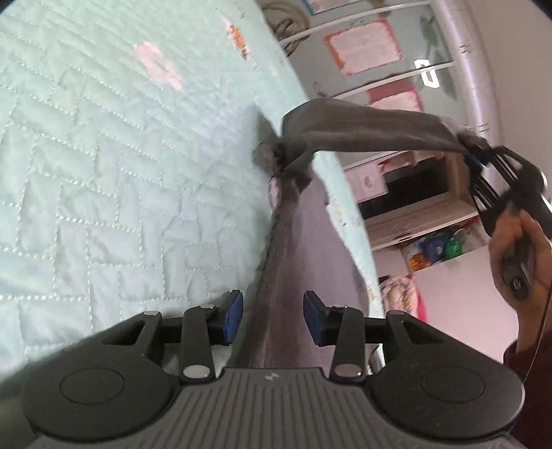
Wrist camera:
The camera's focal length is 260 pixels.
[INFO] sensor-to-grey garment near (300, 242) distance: 0.288 meters
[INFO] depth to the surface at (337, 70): 1.902 meters
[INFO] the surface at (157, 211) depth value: 0.118 meters
